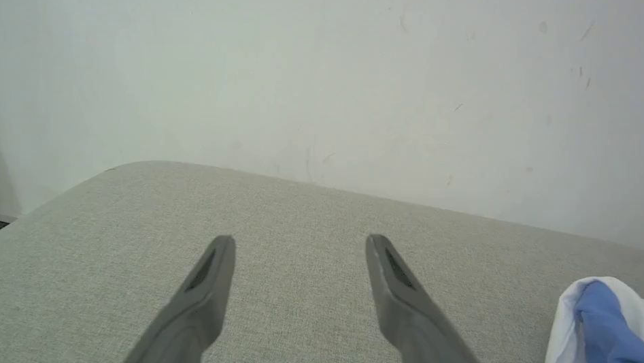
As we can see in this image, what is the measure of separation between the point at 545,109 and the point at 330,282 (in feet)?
1.553

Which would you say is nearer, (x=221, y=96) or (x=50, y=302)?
(x=50, y=302)

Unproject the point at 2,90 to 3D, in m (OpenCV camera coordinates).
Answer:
(-0.680, -0.196, 0.668)

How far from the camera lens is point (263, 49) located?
55.9cm

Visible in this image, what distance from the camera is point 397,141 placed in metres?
0.598

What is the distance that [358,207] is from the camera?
1.417 feet

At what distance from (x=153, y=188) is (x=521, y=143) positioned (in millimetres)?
575

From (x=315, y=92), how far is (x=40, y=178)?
2.336 ft

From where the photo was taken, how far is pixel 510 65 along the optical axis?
51.6cm

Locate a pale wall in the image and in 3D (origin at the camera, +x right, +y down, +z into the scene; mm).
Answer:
[314,62], at (-14, -195, 558)

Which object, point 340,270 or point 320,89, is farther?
point 320,89

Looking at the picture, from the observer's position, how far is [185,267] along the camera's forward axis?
0.284m

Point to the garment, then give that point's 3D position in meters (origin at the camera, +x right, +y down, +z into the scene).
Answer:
(640,361), at (0.173, 0.098, 0.172)

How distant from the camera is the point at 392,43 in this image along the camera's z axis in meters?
0.527

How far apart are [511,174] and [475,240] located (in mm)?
275

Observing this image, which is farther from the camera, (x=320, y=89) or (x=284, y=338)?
(x=320, y=89)

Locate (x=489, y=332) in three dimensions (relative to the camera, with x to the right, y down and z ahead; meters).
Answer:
(0.131, 0.119, 0.258)

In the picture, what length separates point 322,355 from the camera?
22.6 centimetres

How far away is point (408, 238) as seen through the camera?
37.2cm
